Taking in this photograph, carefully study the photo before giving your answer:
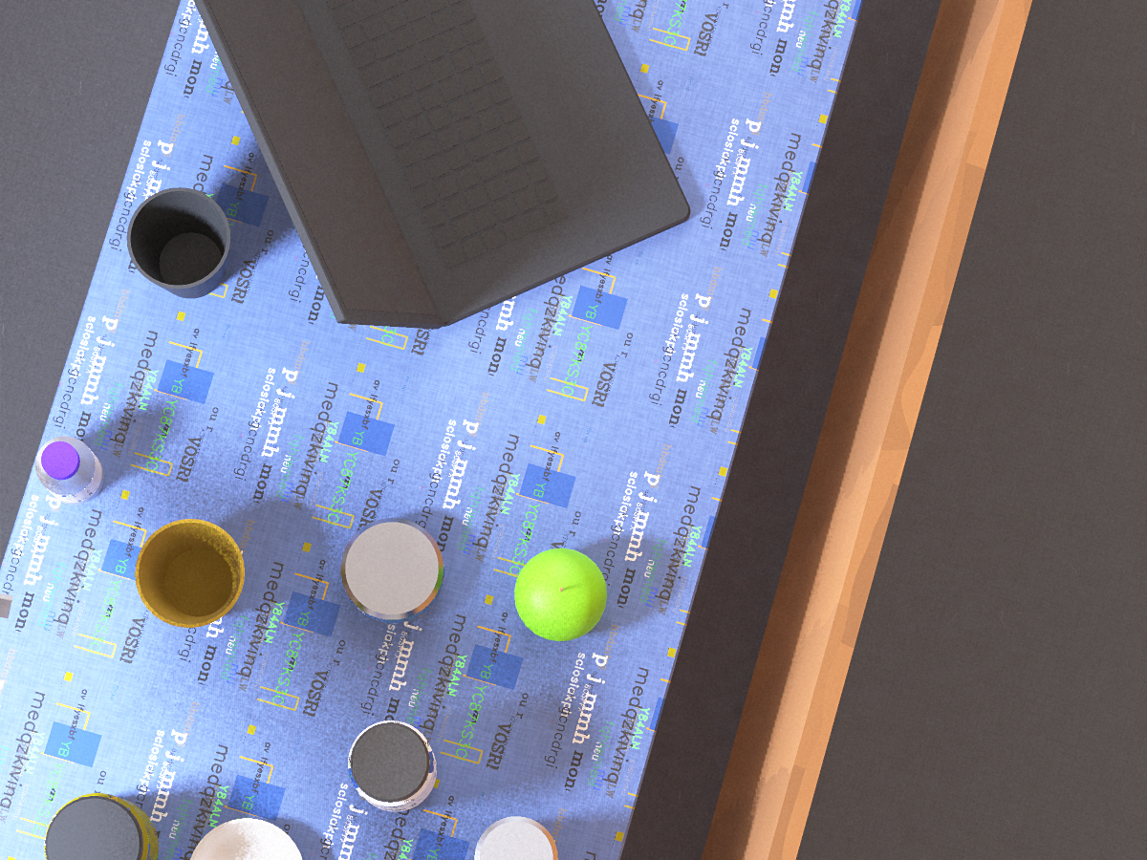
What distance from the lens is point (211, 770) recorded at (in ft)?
9.11

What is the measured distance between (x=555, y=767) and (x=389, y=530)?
0.24 meters

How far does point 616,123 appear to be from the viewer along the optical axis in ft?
9.37

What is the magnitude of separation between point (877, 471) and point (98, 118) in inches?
55.68

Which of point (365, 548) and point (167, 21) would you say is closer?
point (365, 548)

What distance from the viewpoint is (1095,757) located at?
3.56 metres

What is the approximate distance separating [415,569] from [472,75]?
1.404 ft

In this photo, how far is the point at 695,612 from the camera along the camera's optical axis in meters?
3.58

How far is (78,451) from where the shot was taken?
8.968ft

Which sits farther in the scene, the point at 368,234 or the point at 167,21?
the point at 167,21

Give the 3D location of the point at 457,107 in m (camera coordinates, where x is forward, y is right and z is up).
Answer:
(2.854, -0.099, 0.274)

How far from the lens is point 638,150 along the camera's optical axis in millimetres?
2852

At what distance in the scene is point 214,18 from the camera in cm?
266.6

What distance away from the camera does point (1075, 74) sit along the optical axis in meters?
3.68

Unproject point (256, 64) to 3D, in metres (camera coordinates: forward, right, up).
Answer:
(2.703, -0.255, 0.294)

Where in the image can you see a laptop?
[445,145]

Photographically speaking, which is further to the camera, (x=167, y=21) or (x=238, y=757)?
(x=167, y=21)

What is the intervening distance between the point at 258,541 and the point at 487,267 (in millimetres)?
301
